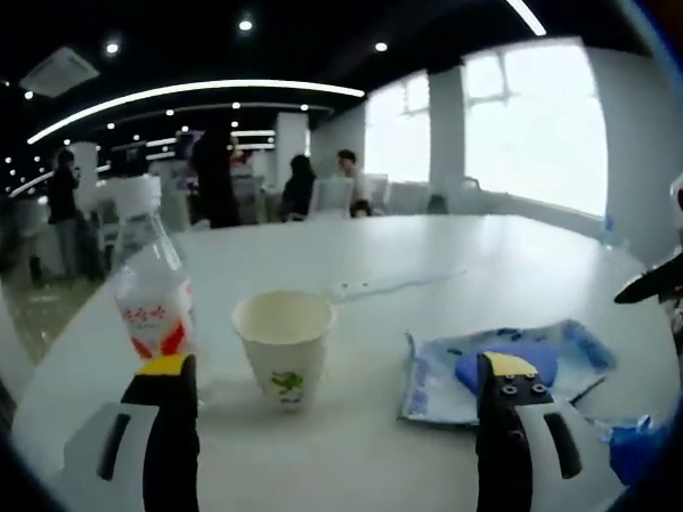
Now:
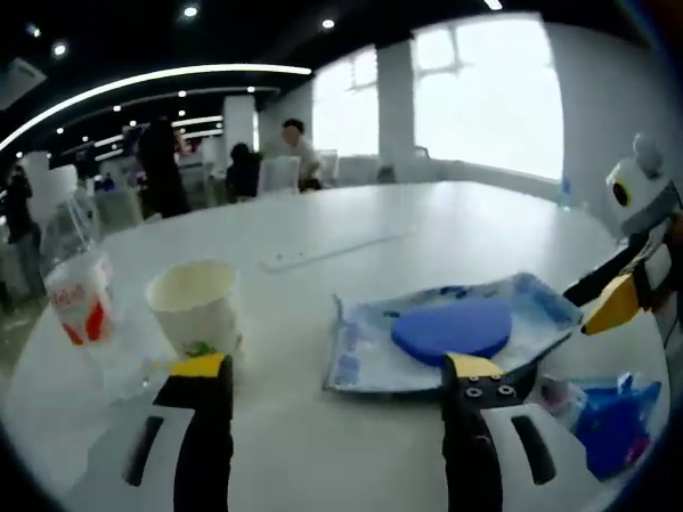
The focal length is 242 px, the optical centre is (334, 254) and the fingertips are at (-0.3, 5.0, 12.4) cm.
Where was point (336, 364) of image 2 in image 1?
[410, 397]
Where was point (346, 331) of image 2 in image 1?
[417, 367]
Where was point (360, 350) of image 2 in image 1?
[429, 385]
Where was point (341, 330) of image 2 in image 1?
[413, 365]
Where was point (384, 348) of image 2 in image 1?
[449, 383]
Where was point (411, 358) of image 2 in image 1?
[470, 393]
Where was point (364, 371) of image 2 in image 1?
[432, 403]
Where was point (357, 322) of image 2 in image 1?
[426, 358]
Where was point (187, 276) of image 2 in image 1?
[279, 306]
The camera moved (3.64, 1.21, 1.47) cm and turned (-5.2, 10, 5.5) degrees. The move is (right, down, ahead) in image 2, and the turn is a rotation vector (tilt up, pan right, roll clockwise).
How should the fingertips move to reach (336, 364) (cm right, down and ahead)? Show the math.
Match in image 1: (410, 397)
Lens distortion: too large to triangulate
Estimated depth ≈ 15.7 cm
Right of the camera ≈ 0.2 cm
Down from the camera ≈ 7.7 cm
From the fingertips = (right, down, depth) − fingertips = (0.2, 7.7, 15.7) − (-0.3, 5.0, 12.4) = (0.5, 2.7, 3.3) cm
Is that point where the fingertips would close? no
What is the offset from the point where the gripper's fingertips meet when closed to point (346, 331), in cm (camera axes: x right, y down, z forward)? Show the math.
Match in image 1: (417, 367)
Lens distortion: too large to triangulate
Estimated depth ≈ 18.6 cm
Right of the camera ≈ 0.9 cm
Down from the camera ≈ 6.1 cm
From the fingertips = (right, down, depth) − fingertips = (0.9, 6.1, 18.6) − (-0.3, 5.0, 12.4) = (1.2, 1.1, 6.2) cm
Is that point where the fingertips would close? no
